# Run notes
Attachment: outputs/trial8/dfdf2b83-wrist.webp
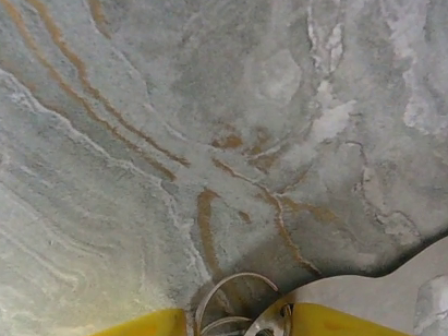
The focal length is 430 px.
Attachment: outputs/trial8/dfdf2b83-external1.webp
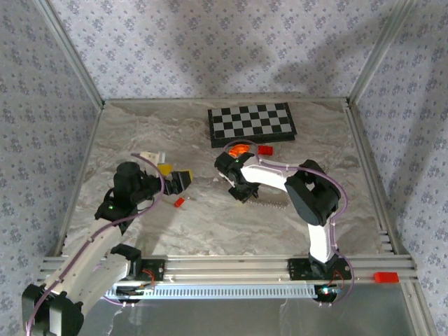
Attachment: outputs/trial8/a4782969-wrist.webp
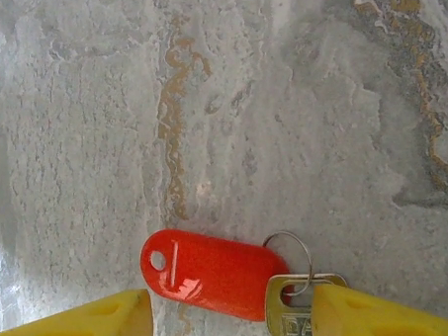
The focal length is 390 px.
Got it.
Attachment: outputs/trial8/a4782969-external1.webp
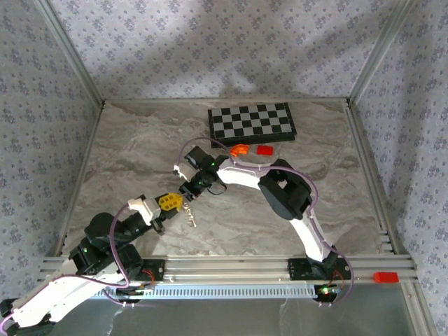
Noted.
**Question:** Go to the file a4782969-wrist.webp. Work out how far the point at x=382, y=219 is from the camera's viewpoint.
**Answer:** Close to 100 mm.

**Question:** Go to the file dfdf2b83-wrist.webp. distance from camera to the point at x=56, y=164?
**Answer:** It's roughly 74 mm from the lens.

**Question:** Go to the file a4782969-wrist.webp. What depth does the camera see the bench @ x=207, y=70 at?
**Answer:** The depth is 129 mm.

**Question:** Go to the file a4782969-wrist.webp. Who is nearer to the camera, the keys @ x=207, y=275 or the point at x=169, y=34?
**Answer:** I'd say the keys @ x=207, y=275.

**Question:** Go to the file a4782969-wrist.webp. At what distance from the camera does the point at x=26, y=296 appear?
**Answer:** Somewhere near 167 mm.

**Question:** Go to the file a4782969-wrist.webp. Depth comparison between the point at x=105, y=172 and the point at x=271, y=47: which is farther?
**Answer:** That's the point at x=105, y=172.

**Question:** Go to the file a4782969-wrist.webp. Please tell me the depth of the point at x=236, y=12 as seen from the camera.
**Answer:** The depth is 125 mm.

